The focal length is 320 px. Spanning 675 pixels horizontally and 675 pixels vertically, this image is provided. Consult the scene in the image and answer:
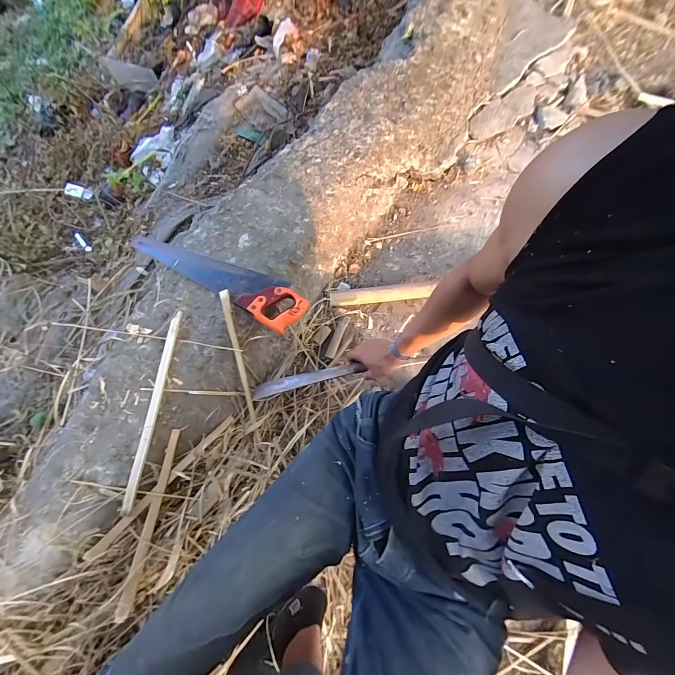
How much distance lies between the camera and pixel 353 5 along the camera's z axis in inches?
58.67

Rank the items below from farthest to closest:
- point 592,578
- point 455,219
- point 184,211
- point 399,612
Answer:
point 184,211 → point 455,219 → point 399,612 → point 592,578

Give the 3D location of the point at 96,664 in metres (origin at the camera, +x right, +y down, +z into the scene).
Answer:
(-0.479, 0.649, 0.643)

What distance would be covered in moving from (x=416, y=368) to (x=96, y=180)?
172.6cm

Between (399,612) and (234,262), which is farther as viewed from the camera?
(234,262)

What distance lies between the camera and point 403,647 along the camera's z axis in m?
0.39

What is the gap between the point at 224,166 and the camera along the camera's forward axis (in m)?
1.26

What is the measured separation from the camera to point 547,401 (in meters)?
0.21

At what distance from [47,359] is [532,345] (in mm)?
1358

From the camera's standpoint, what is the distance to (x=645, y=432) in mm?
174

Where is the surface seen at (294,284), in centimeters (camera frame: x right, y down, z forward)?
(-11.8, -14.6, 89.8)

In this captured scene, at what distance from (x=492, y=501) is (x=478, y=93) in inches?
51.88

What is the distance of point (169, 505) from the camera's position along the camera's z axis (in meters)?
0.74

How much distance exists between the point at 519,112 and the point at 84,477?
64.04 inches

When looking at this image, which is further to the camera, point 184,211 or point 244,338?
point 184,211

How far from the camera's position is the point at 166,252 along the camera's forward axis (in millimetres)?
884

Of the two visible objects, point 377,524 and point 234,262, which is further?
point 234,262

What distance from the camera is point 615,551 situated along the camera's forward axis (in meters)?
0.20

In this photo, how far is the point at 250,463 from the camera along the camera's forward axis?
2.643 ft

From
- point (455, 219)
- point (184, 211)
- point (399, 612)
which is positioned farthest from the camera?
point (184, 211)

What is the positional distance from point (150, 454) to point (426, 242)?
94.6cm

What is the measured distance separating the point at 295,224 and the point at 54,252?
1141 millimetres

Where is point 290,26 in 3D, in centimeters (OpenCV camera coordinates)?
(-20.8, -137.7, 143.4)
